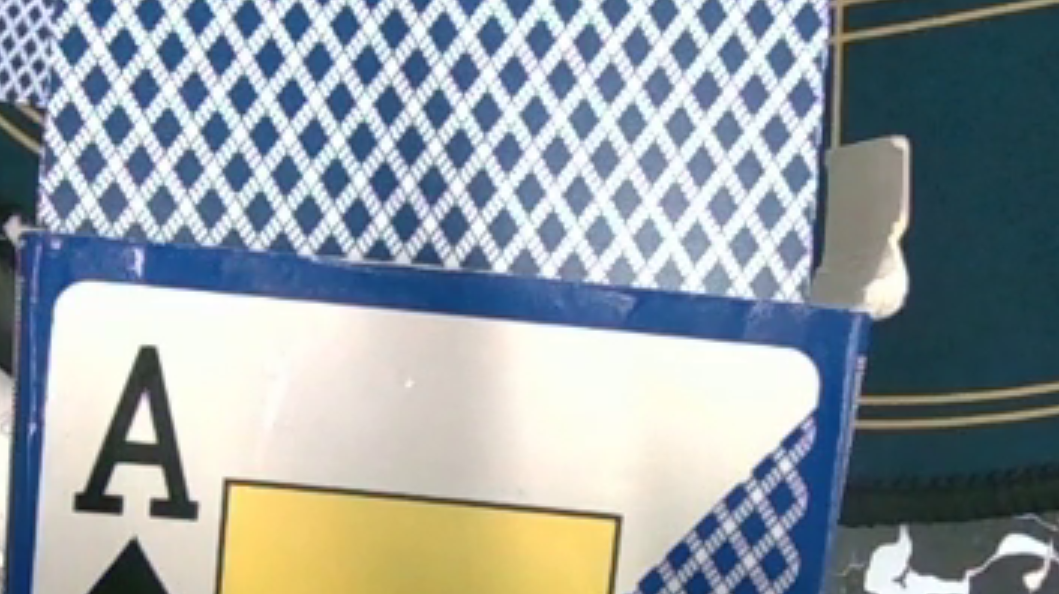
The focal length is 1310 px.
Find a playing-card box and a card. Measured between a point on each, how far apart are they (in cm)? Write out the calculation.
Playing-card box: pixel (421, 508), depth ≈ 10.1 cm
Card: pixel (457, 58), depth ≈ 10.2 cm
Offset in the image plane ≈ 3.5 cm
Depth offset = 10.2 - 10.1 = 0.1 cm
Total distance = √(offset in the image plane² + depth offset²) = √(3.5² + 0.1²) = 3.5 cm
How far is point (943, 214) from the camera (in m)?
0.258
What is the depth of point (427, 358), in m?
0.100
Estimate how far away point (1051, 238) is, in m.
0.260
